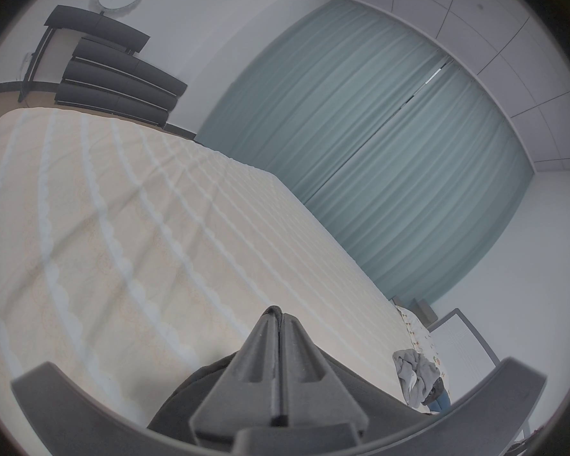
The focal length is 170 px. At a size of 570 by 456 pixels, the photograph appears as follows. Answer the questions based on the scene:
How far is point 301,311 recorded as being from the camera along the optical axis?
31.1 centimetres

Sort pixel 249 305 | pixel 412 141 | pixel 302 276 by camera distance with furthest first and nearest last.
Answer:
1. pixel 412 141
2. pixel 302 276
3. pixel 249 305

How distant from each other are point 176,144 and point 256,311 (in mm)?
509

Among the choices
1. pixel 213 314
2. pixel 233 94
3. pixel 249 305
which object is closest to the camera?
pixel 213 314

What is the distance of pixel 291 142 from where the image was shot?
4.872 feet

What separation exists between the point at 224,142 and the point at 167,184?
1741 mm

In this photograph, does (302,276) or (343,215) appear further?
(343,215)

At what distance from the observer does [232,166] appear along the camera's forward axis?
674 mm

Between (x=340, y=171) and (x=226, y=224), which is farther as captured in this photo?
(x=340, y=171)

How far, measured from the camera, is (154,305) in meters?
0.133

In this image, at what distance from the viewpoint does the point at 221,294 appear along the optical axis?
8.33 inches

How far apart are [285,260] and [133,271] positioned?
32.7cm

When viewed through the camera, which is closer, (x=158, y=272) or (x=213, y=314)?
(x=158, y=272)

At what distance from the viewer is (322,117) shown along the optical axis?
1.370m

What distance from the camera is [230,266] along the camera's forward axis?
0.262m

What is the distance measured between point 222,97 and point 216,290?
88.97 inches

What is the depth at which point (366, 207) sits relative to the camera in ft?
4.546

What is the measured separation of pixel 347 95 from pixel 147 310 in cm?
189.3

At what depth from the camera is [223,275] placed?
0.238m

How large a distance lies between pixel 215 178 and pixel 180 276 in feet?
1.157

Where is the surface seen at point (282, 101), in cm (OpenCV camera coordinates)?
(-1.8, -127.8, 143.6)

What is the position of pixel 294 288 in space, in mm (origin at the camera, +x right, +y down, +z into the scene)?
(21, 133, 353)

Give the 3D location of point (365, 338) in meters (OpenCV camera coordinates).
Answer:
(0.248, 0.332, 0.419)
